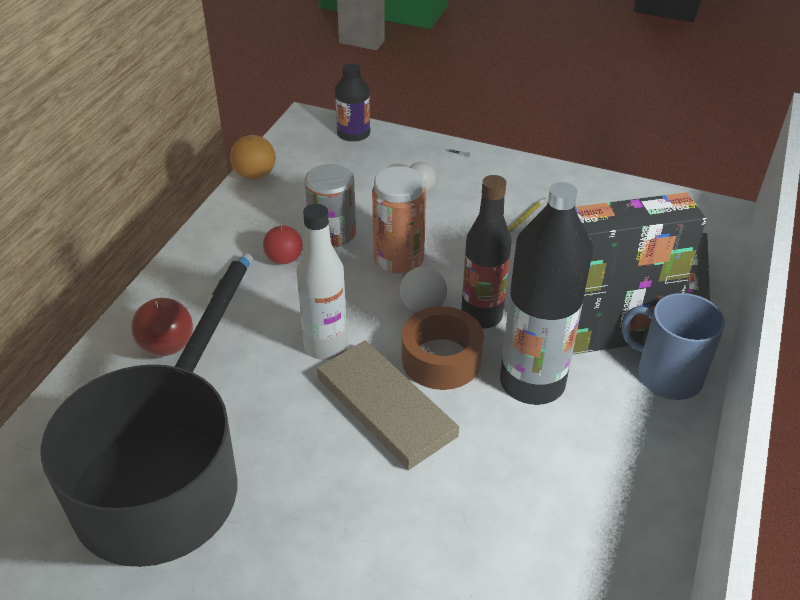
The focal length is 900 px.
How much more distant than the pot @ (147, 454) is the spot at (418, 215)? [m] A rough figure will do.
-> 0.2 m
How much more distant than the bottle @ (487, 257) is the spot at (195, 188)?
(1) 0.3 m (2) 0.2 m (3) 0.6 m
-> (3)
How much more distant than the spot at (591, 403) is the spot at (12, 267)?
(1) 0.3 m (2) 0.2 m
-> (2)
